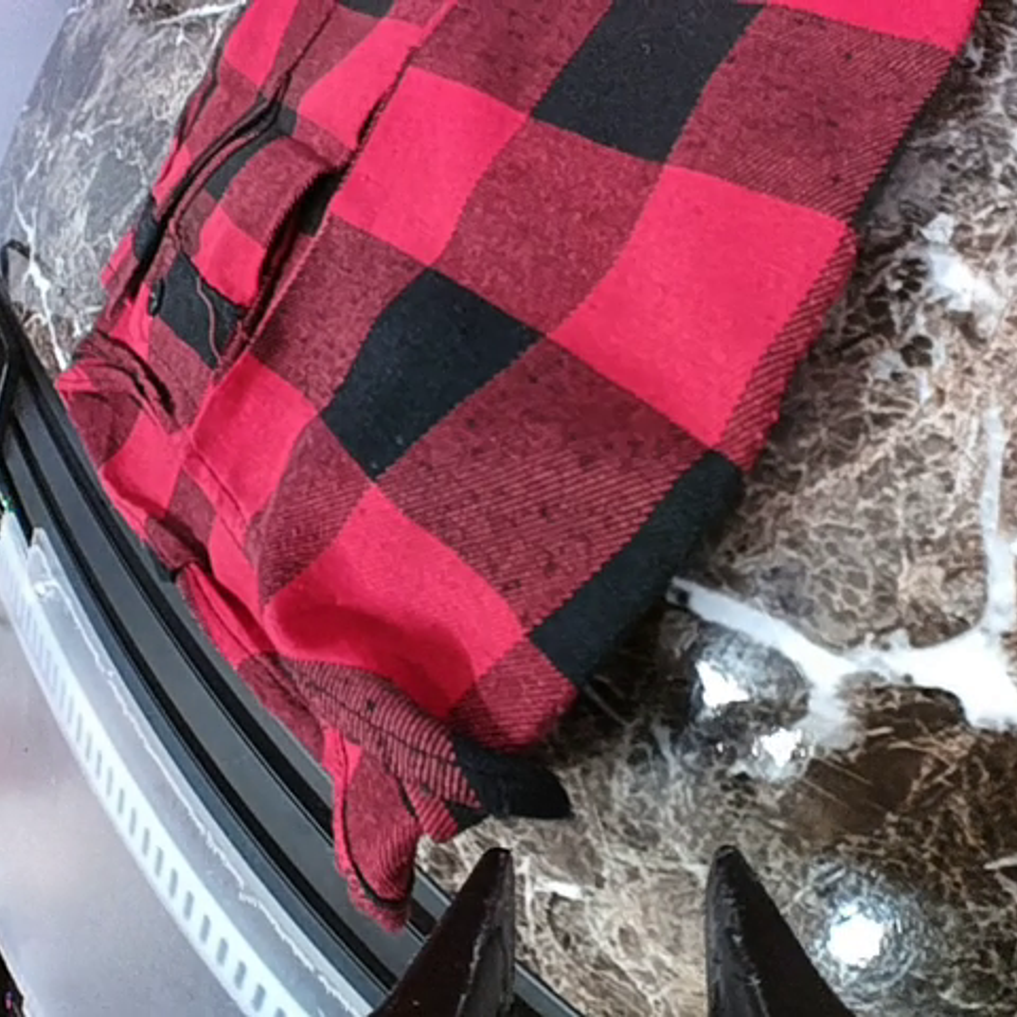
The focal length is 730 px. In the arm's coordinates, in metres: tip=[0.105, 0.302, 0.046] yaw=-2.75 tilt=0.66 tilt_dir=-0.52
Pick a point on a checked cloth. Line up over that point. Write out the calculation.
Checked cloth: at (473, 280)
Spot straight below the gripper: (699, 798)
Offset right in the image ≈ -0.040 m
Offset up in the image ≈ 0.100 m
Image right, in the arm's axes = (cos(yaw), sin(yaw)) = (cos(-2.75), sin(-2.75)) = (-0.924, -0.382)
Image up, in the arm's axes = (-sin(yaw), cos(yaw)) = (0.382, -0.924)
Move = offset right × image right + offset up × image up = -0.040 × (-0.924, -0.382) + 0.100 × (0.382, -0.924) = (0.075, -0.077) m
New position = tip + move = (0.105, 0.302) + (0.075, -0.077) = (0.180, 0.225) m
Length of the move = √(0.075² + (-0.077)²) = 0.107 m
Lined up before the move (within 0.02 m)? 0.107 ≥ 0.02, so no
